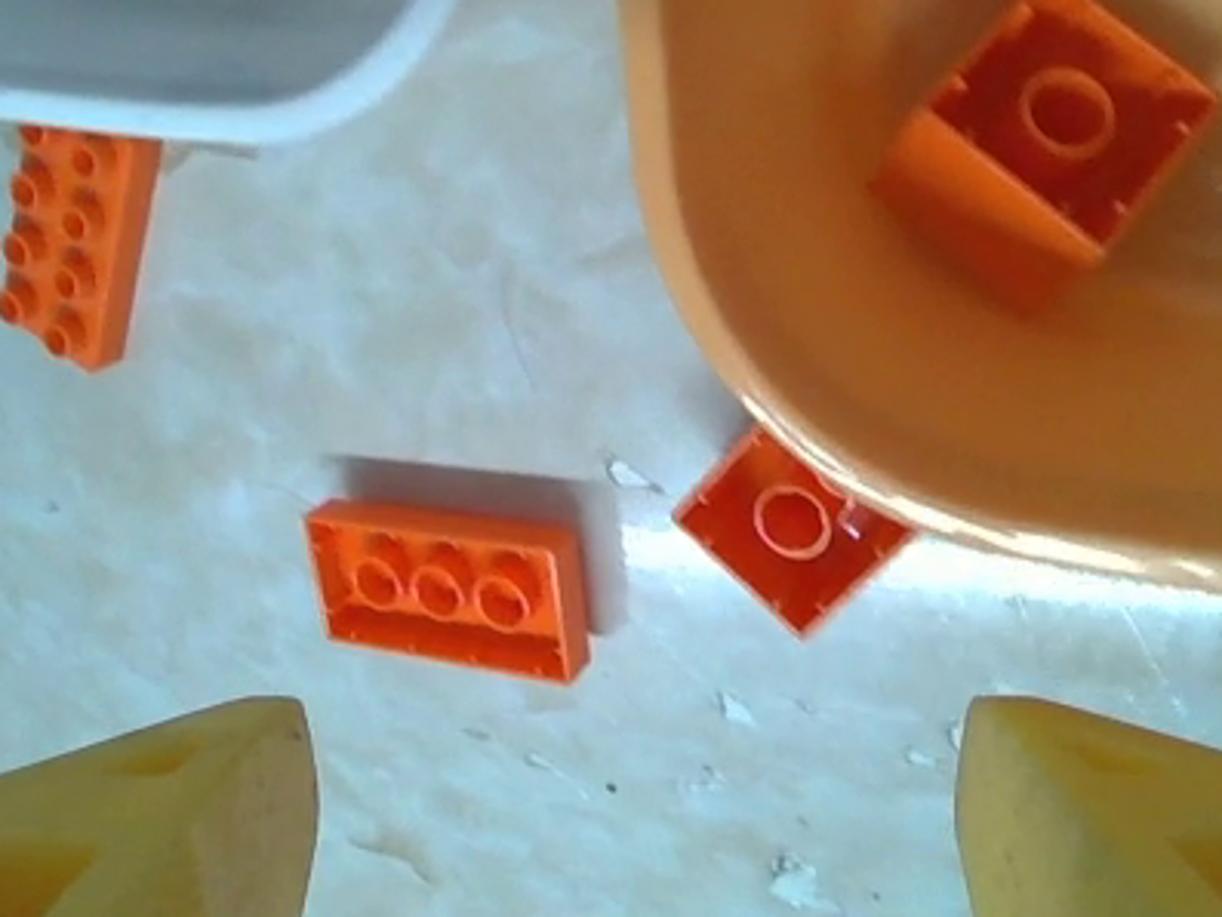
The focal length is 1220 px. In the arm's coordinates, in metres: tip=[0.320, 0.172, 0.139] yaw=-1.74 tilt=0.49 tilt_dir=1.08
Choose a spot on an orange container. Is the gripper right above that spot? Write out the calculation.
Orange container: at (875, 361)
Spot straight below the gripper: (872, 445)
Offset right in the picture ≈ -0.005 m
Offset up in the picture ≈ 0.004 m
Picture right, in the arm's axes = (cos(yaw), sin(yaw)) = (cos(-1.74), sin(-1.74)) = (-0.168, -0.986)
Picture up, in the arm's axes = (-sin(yaw), cos(yaw)) = (0.986, -0.168)
Move = offset right × picture right + offset up × picture up = -0.005 × (-0.168, -0.986) + 0.004 × (0.986, -0.168) = (0.005, 0.004) m
New position = tip + move = (0.320, 0.172) + (0.005, 0.004) = (0.325, 0.176) m
Length of the move = √(0.005² + 0.004²) = 0.006 m
Lined up (within 0.02 m)? 0.006 < 0.02, so yes
